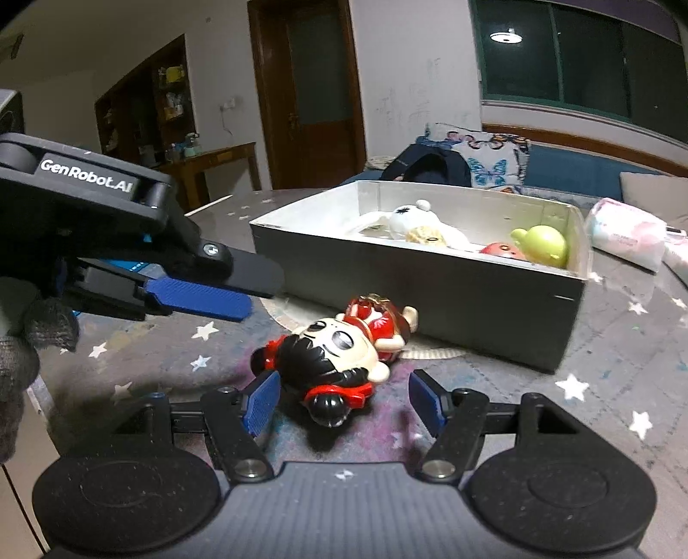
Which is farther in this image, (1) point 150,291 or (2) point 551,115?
(2) point 551,115

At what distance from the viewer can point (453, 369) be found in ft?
0.622

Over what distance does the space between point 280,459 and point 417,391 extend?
0.275 ft

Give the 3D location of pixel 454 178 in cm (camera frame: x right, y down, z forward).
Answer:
(46.4, -50.5, 121.7)

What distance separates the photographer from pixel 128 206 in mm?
74

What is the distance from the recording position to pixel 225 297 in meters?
0.162

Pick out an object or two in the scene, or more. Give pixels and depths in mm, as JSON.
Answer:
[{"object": "grey box", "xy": [430, 280], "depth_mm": 194}, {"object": "dark bag", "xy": [426, 168], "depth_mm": 1263}, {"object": "butterfly cushion", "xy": [490, 164], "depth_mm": 1404}]

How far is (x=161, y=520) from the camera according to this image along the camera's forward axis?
3.6cm

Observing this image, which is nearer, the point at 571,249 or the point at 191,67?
the point at 571,249

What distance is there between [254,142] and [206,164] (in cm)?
52.8

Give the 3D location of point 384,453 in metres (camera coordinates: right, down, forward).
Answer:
(0.020, 0.077, 0.145)

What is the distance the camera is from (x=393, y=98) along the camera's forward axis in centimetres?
175.7

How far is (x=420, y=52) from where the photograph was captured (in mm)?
1515

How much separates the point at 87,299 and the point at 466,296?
21.3 centimetres

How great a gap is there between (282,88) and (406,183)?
94.09 inches

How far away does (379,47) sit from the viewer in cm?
158.2

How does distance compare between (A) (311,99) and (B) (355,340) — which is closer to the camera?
(B) (355,340)

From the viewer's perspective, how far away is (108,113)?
9.233 ft
